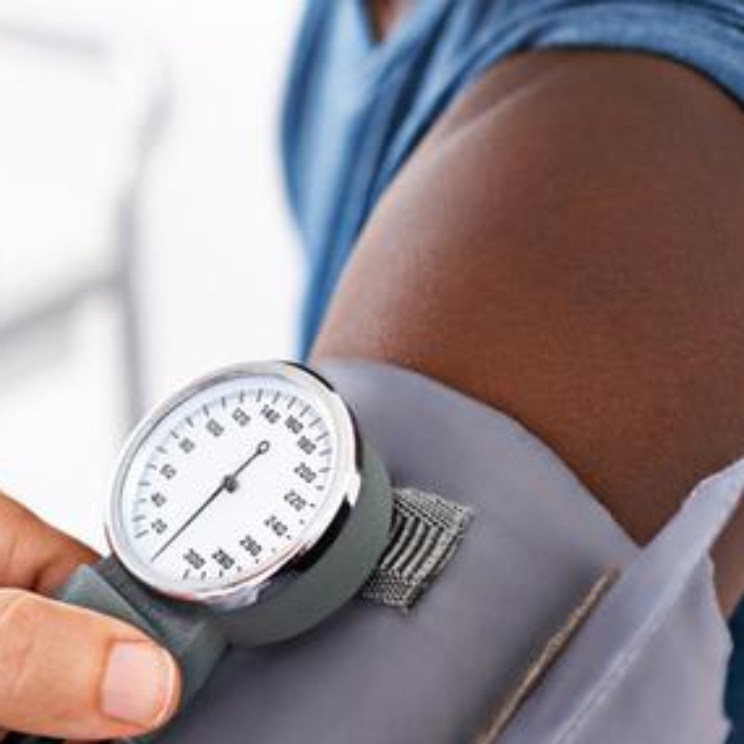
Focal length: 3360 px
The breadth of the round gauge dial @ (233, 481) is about 5.9 cm.
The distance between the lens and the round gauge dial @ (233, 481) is 74.9 cm.
